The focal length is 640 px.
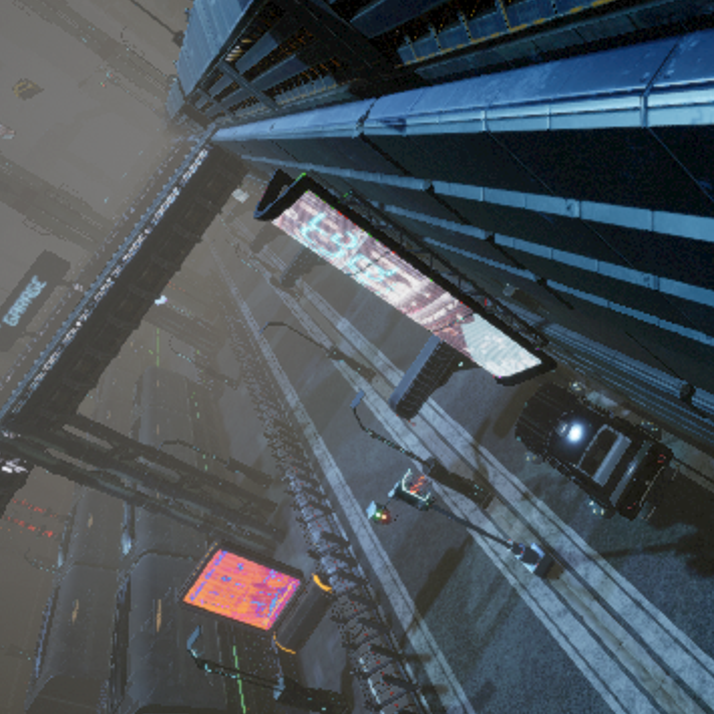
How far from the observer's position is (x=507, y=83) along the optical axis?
3.77m

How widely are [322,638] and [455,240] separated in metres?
19.1

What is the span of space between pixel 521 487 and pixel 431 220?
12.6m

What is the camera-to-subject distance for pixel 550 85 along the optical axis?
3.27 metres

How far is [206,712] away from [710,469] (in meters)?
17.1

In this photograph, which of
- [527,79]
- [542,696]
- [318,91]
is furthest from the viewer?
[542,696]

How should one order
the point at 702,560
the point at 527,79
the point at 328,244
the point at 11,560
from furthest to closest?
1. the point at 11,560
2. the point at 328,244
3. the point at 702,560
4. the point at 527,79

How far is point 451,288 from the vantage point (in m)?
12.1

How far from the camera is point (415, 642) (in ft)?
65.5

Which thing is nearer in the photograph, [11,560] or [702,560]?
[702,560]

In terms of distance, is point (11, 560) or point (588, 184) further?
point (11, 560)

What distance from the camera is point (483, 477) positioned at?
2098 cm

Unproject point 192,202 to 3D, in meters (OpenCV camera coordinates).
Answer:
(-6.00, -5.93, 24.97)

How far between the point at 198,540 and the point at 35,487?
52.4 metres

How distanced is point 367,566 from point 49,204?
161ft

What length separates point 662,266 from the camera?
403 cm

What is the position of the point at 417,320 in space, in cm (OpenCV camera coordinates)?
(301, -181, 3042)

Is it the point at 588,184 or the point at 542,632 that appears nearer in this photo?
the point at 588,184

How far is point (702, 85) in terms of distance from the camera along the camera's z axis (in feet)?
7.16

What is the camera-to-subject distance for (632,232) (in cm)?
382

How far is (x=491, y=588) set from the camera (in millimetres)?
18383

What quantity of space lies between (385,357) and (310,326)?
39.0 ft

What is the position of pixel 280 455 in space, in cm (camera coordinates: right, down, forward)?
(-348, 469, 3347)
